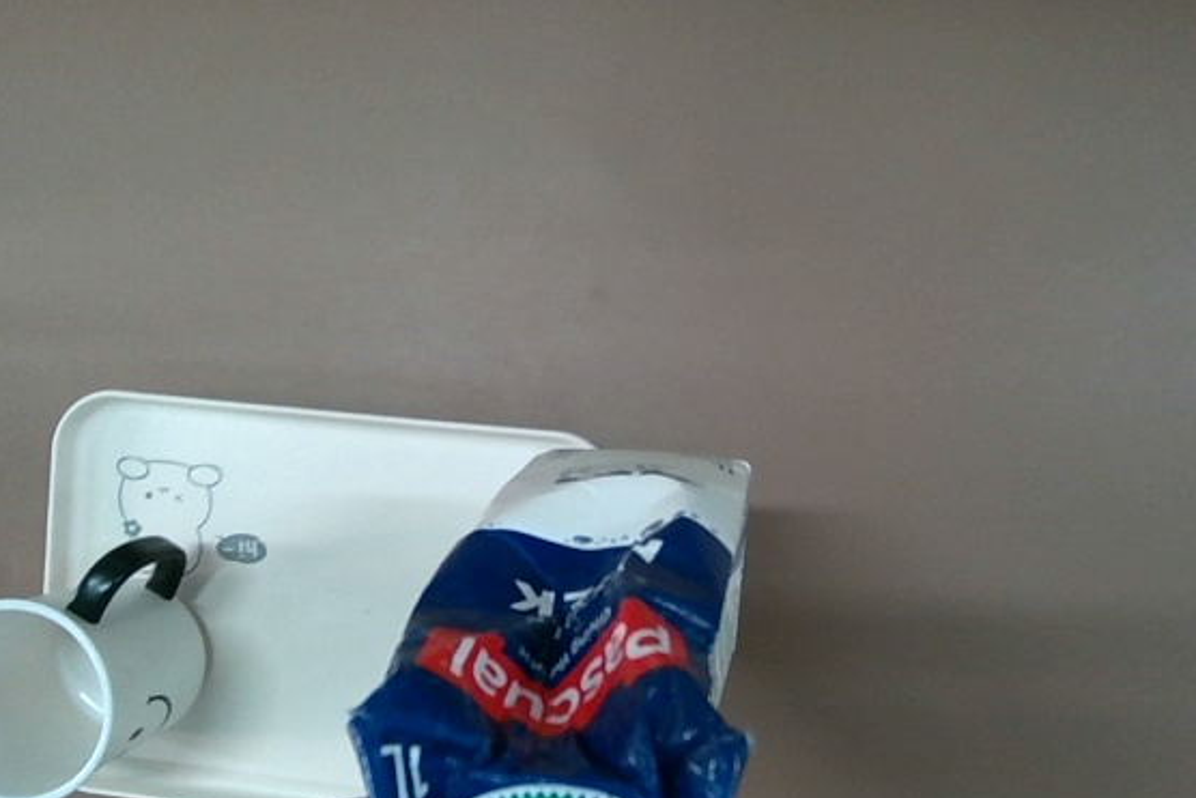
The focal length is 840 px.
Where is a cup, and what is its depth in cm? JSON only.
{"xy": [44, 685], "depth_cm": 43.0}
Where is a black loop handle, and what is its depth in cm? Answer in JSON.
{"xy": [145, 551], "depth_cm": 40.1}
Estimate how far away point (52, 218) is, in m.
0.45
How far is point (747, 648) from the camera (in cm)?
43.3
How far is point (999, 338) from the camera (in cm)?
41.8
